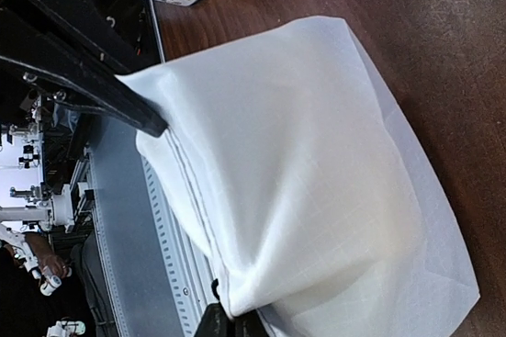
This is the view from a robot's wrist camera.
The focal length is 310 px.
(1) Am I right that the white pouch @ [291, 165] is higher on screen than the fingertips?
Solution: yes
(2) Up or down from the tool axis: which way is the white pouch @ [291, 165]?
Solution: up
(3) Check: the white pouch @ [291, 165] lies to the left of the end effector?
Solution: no
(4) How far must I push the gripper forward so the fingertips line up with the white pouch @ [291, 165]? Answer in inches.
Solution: 0.8 inches
